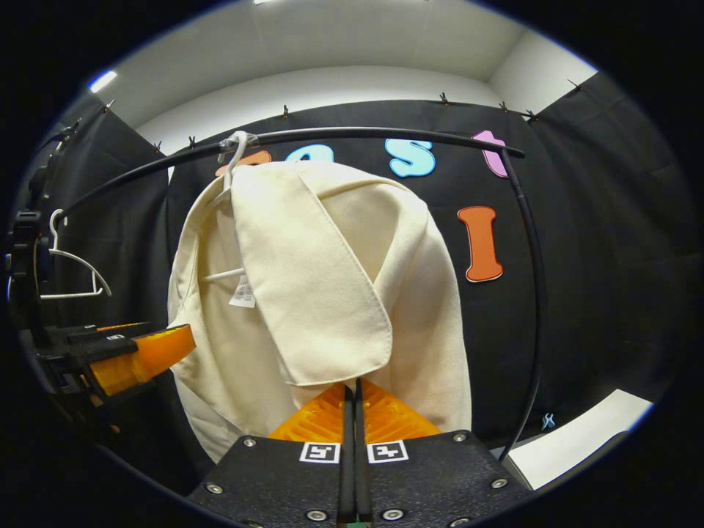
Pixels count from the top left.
**Question:** So how far away from us is the surface at 470,144 in this picture?
**Answer:** ~30.7 cm

**Question:** So how far away from us is the surface at 517,302 in this picture?
**Answer:** ~78.7 cm

**Question:** So how far away from us is the surface at 182,133 in this picture?
**Answer:** ~113.8 cm

**Question:** So how far away from us is the surface at 213,171 in this picture?
**Answer:** ~99.6 cm

**Question:** So how far away from us is the surface at 522,196 in this picture?
**Answer:** ~29.8 cm

**Question:** So how far away from us is the surface at 309,373 in this picture?
**Answer:** ~11.2 cm

**Question:** Compute the depth of the surface at 496,126 in camera coordinates.
**Answer:** ~96.1 cm

